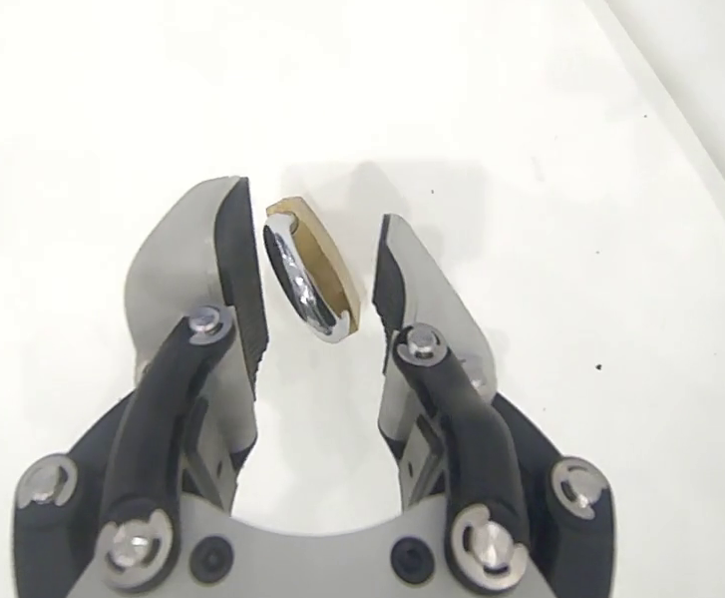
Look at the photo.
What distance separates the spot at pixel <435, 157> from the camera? approximately 16.4 cm
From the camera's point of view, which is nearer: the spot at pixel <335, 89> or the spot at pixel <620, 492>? the spot at pixel <335, 89>
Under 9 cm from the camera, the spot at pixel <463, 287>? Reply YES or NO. NO
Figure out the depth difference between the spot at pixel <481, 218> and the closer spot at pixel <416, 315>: approximately 6.5 cm
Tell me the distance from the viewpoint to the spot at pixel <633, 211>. approximately 16.6 cm
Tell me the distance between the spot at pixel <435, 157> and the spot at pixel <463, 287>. approximately 4.7 cm
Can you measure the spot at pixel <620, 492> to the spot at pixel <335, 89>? approximately 18.0 cm
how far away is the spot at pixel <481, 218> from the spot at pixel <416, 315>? approximately 7.9 cm
